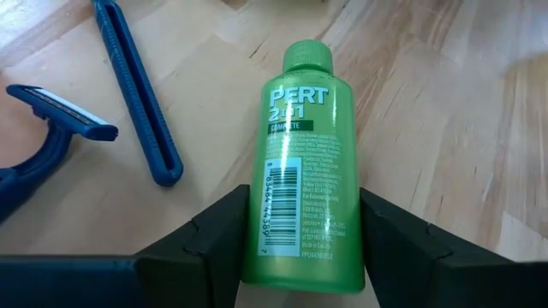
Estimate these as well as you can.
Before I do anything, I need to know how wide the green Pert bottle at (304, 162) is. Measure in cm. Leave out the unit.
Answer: 3.4
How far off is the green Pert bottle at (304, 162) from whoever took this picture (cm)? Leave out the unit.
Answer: 8.7
